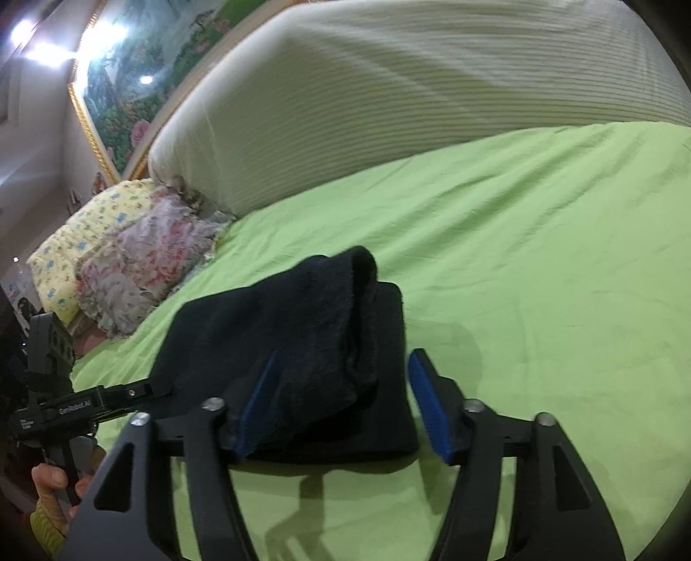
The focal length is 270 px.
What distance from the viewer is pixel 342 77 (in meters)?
0.285

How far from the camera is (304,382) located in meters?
0.123

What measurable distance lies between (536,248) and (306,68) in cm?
37.5

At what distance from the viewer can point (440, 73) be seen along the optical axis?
24.7 cm

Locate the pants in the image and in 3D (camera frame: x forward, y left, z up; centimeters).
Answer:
(281, 337), at (15.5, 3.9, -2.9)

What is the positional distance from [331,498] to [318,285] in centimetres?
13.3

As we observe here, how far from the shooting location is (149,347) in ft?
1.147

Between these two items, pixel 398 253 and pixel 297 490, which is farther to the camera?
pixel 398 253

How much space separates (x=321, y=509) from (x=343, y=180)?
15.83 inches

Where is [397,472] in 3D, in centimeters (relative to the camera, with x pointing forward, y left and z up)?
(12.3, -2.9, -10.5)

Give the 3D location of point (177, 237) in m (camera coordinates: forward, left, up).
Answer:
(0.503, 0.378, 0.116)

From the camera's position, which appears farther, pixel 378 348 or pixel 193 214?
pixel 193 214

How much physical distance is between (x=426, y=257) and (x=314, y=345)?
0.136 meters

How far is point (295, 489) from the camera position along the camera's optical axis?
0.134 m

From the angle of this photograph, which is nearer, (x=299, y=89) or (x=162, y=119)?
(x=299, y=89)

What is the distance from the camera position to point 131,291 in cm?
45.0

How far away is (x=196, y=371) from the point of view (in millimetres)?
176

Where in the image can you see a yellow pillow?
(74, 242)

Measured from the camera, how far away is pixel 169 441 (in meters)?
0.059
